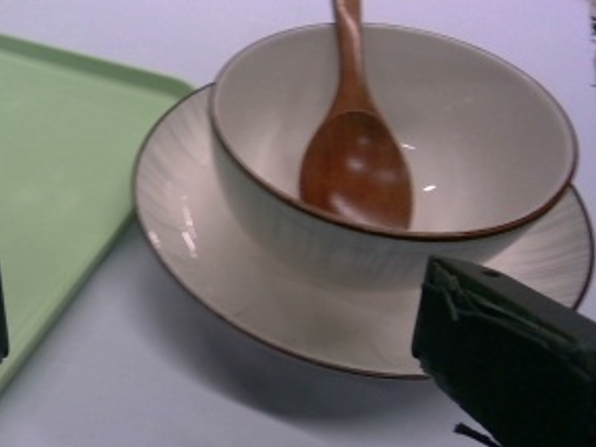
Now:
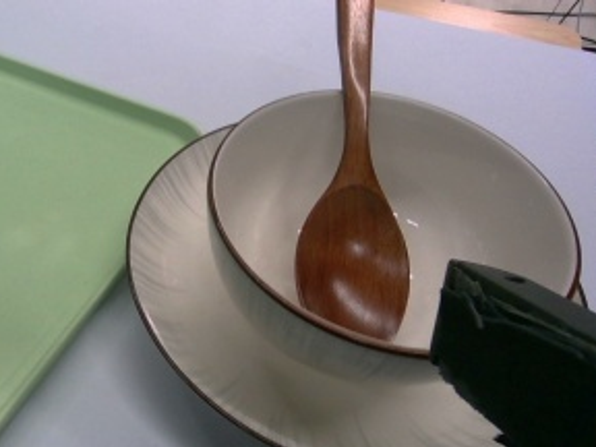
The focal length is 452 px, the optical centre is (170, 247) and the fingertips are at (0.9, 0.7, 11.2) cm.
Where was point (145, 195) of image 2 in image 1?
[148, 143]
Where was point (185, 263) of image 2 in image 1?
[189, 206]
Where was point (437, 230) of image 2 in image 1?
[435, 153]
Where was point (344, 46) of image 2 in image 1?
out of view
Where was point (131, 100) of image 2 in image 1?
[125, 64]
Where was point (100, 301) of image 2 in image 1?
[108, 246]
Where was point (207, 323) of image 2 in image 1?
[217, 259]
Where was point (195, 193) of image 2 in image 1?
[193, 141]
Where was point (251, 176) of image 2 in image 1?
[250, 115]
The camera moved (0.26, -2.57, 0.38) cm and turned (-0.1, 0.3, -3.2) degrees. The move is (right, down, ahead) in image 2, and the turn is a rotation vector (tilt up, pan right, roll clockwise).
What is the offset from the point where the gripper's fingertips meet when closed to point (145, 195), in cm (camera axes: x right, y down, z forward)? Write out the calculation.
Same point in image 1: (148, 143)
Lens distortion: small
With the camera's turn undone = (148, 143) rotated by (0.1, -0.3, 3.2) degrees = (151, 141)
Shift in y = 141 - 195 = -54 px
Pixels from centre = 141 - 247 = -106 px
Depth = (focal length · move down - pixels from centre · move ahead) / shift = (452 · (-2.57) - (-106) · 0.38) / (-54) = (-1161.64 - (-40.28)) / (-54) = -1121.36 / (-54) = 20.8 cm
Right of the camera = (x - centre x) · depth / focal length = (145 - 170) · 20.8 / 452 = -1.2 cm
Down from the camera = (y - centre y) · depth / focal length = (195 - 247) · 20.8 / 452 = -2.4 cm
From the fingertips = (right, down, depth) - fingertips = (-1.2, -2.4, 20.8) - (0.9, 0.7, 11.2) = (-2.1, -3.1, 9.6) cm
Between the fingers? no
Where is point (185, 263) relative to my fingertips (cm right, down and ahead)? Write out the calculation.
Same point in image 1: (189, 206)
Lens distortion: small
With the camera's turn undone = (189, 206) rotated by (0.1, -0.3, 3.2) degrees = (189, 206)
Shift in y = 206 - 263 = -57 px
Pixels from centre = 206 - 247 = -41 px
Depth = (focal length · move down - pixels from centre · move ahead) / shift = (452 · (-2.57) - (-41) · 0.38) / (-57) = (-1161.64 - (-15.58)) / (-57) = -1146.06 / (-57) = 20.1 cm
Right of the camera = (x - centre x) · depth / focal length = (185 - 170) · 20.1 / 452 = 0.7 cm
Down from the camera = (y - centre y) · depth / focal length = (263 - 247) · 20.1 / 452 = 0.7 cm
From the fingertips = (right, down, depth) - fingertips = (0.7, 0.7, 20.1) - (0.9, 0.7, 11.2) = (-0.2, 0.0, 8.9) cm
Between the fingers? no
